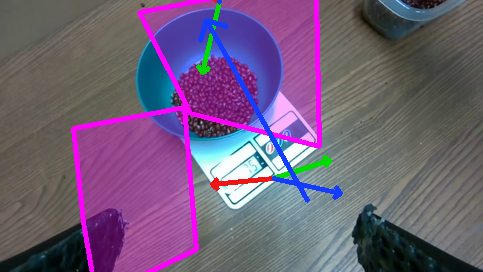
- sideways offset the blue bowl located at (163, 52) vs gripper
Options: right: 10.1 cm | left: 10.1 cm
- left: 10.1 cm
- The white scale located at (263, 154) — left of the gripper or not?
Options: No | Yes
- No
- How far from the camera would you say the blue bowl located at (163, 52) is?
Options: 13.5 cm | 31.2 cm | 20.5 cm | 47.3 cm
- 31.2 cm
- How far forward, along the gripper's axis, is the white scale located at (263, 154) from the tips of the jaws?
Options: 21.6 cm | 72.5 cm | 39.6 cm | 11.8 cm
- 21.6 cm
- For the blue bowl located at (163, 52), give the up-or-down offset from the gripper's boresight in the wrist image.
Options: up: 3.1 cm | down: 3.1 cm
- up: 3.1 cm
